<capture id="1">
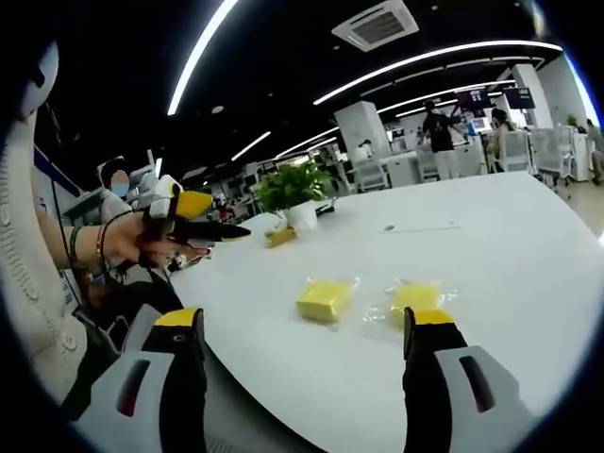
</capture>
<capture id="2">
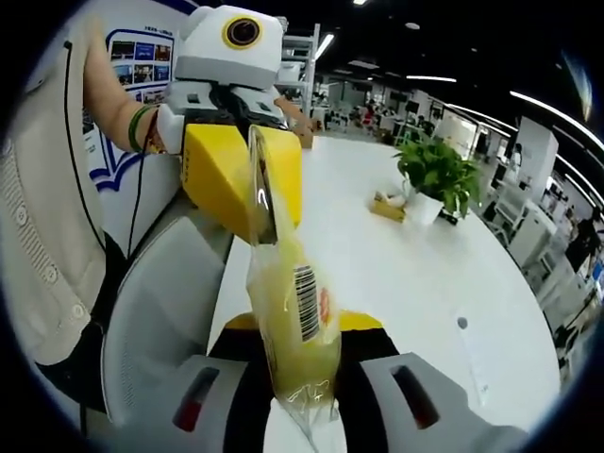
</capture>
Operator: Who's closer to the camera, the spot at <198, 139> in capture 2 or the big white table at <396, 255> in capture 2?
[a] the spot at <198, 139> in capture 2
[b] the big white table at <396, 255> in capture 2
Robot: a
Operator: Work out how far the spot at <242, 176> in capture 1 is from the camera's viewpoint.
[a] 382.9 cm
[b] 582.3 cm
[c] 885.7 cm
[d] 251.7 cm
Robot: b
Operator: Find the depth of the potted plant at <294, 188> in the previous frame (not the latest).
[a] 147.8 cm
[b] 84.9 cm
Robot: b
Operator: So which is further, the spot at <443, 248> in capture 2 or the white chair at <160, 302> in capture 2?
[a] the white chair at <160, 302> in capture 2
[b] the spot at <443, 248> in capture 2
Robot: b
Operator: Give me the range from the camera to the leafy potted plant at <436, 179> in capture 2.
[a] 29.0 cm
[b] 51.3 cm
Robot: b
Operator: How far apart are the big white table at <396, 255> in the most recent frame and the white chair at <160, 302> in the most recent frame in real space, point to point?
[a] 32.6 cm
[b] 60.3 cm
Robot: b
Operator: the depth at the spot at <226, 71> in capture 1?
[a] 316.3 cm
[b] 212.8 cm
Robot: b
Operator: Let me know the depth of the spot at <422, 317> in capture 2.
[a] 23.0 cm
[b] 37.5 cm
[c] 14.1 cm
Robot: b
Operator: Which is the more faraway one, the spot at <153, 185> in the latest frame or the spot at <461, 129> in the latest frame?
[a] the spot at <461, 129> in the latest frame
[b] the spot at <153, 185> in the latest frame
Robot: a
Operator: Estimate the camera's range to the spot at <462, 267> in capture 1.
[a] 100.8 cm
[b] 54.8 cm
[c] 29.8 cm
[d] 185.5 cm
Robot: c
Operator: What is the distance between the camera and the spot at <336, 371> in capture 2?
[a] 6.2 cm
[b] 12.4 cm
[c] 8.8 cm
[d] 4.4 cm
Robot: a
